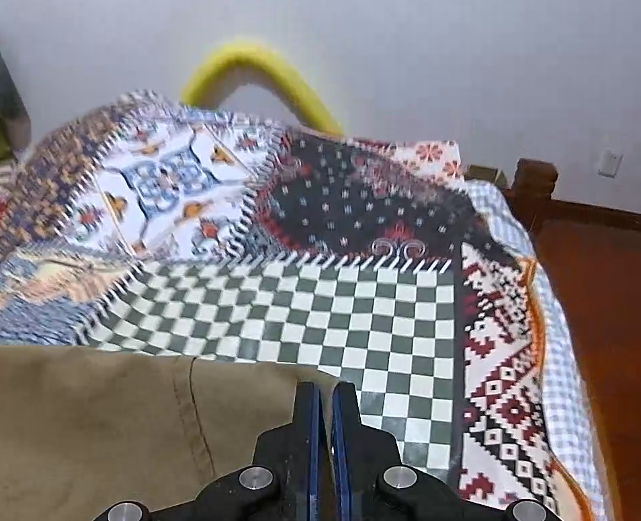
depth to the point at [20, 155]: 1334mm
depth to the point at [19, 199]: 400mm
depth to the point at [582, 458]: 282mm
